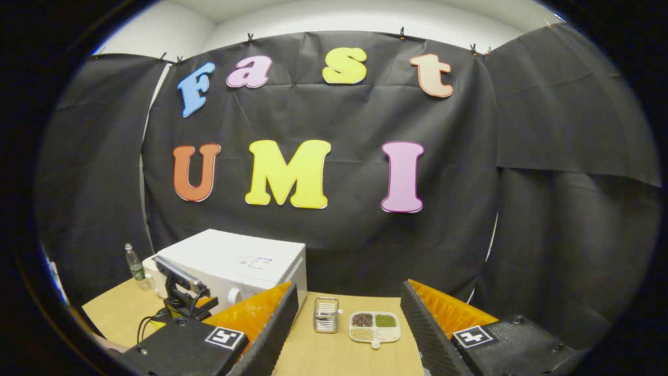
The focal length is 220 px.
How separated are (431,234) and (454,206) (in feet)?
0.54

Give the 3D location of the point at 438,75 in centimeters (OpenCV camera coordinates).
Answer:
(46.8, -60.6, 74.8)

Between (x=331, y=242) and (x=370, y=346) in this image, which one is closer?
(x=370, y=346)

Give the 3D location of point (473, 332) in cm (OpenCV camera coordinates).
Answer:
(6.1, 7.0, 5.4)

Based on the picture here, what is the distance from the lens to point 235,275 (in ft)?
1.44

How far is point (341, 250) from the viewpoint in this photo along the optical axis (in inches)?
32.38

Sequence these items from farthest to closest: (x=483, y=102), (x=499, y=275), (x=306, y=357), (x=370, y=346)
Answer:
(x=483, y=102) → (x=499, y=275) → (x=370, y=346) → (x=306, y=357)

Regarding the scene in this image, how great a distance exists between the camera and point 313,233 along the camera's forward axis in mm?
836

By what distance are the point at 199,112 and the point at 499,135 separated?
1451 millimetres

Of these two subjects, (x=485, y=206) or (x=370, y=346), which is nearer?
(x=370, y=346)

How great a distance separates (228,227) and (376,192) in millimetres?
686

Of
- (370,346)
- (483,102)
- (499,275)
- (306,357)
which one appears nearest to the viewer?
(306,357)

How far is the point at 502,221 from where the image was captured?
2.213 feet

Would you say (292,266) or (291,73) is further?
(291,73)

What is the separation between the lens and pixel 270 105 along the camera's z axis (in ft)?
2.75

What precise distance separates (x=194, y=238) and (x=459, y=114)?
121.2cm

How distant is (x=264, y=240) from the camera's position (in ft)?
2.31

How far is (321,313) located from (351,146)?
0.70m

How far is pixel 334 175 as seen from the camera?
2.727 ft

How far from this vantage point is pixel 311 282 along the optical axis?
843mm

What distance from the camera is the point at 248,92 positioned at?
0.84 meters

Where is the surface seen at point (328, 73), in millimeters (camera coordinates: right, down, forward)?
(-30, -584, 808)

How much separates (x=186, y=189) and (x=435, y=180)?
3.818 feet
